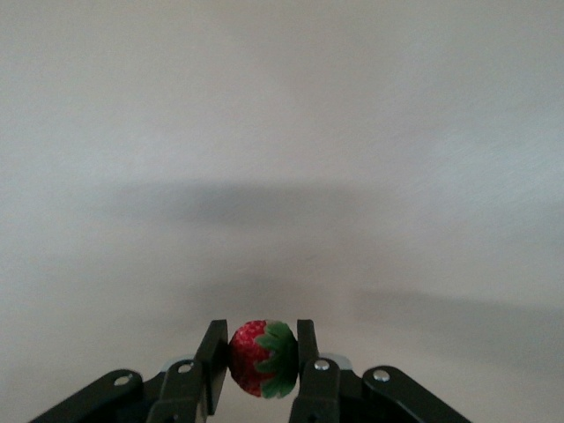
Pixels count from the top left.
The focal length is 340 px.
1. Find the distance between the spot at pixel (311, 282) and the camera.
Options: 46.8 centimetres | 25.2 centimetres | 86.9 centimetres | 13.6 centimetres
25.2 centimetres
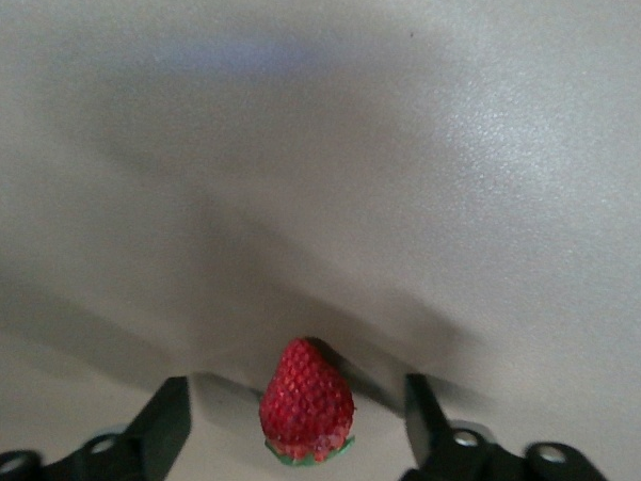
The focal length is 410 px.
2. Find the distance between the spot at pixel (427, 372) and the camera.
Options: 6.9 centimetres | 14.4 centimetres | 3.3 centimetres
14.4 centimetres
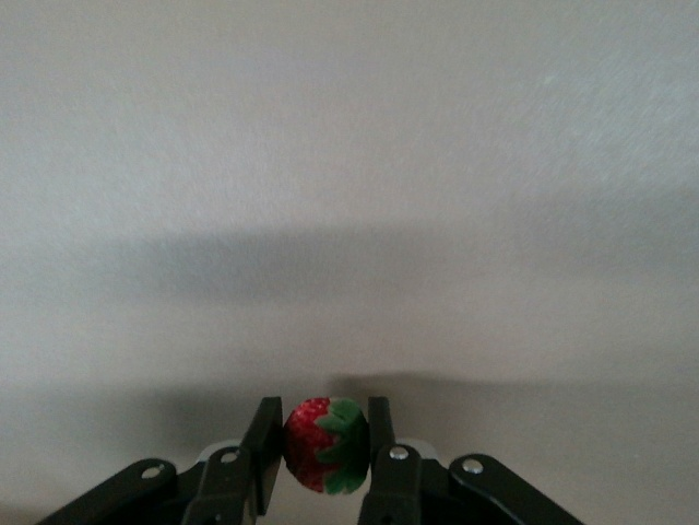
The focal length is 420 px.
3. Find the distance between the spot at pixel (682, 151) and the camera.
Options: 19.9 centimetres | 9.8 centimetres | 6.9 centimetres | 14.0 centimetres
14.0 centimetres
